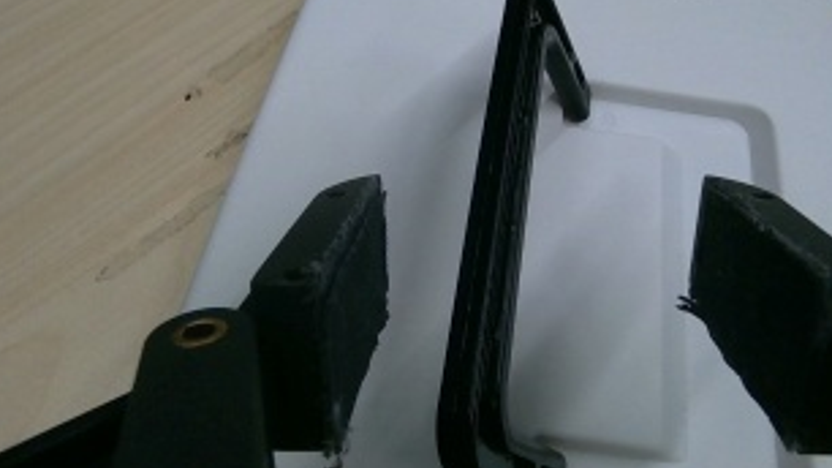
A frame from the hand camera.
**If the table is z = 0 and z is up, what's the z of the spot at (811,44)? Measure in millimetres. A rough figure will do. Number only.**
27

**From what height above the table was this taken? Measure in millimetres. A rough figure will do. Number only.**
163

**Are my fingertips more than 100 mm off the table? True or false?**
False.

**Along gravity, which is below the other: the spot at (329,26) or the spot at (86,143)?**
spot at (86,143)

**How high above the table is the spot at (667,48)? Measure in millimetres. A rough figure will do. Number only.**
27

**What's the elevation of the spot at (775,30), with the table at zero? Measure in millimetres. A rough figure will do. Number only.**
27

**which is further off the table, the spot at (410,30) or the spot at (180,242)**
spot at (410,30)

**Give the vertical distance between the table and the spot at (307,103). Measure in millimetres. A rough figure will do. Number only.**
25

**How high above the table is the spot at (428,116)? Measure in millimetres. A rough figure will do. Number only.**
25

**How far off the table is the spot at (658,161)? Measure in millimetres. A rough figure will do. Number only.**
26

